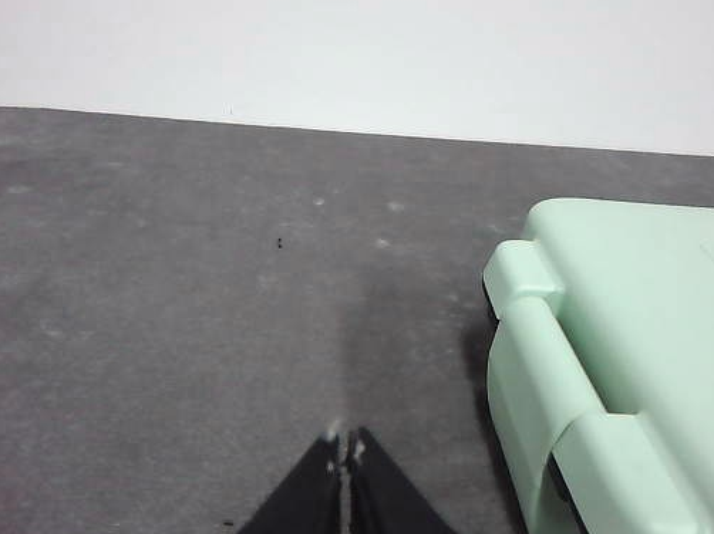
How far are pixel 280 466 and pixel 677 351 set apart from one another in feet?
0.539

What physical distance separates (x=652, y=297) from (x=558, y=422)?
76 mm

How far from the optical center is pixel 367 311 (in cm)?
39.4

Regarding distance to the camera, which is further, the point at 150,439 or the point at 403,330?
the point at 403,330

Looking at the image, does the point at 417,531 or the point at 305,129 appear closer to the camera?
the point at 417,531

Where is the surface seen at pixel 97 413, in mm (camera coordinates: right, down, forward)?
(-120, 68, 296)

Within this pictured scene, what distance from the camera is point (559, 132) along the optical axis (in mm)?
724

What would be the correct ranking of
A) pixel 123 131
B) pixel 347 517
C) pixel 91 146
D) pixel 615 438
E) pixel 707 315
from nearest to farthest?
1. pixel 347 517
2. pixel 615 438
3. pixel 707 315
4. pixel 91 146
5. pixel 123 131

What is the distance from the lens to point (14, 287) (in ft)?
1.257

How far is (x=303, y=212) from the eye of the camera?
1.683 feet

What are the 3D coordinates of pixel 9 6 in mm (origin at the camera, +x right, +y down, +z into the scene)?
(-332, -249, 627)

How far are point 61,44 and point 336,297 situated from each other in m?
0.438

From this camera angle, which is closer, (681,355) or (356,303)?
(681,355)

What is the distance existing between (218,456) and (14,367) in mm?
122

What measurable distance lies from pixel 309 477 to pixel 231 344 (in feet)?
0.865

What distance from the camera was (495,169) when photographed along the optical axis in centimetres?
64.0

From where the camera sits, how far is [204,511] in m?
0.254

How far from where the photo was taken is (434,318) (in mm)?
395

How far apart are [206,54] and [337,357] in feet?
1.404

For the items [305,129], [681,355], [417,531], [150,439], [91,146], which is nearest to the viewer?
[417,531]

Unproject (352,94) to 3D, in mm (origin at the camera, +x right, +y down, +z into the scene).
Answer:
(-5, -181, 685)

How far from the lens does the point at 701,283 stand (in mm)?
272

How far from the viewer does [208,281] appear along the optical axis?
40.8 cm
